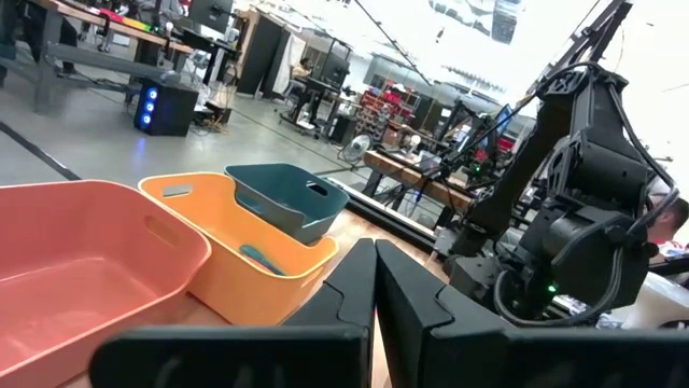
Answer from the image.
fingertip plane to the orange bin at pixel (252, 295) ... 166 millimeters.
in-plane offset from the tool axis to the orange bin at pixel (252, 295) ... Left: 95 millimeters, then down: 133 millimeters.
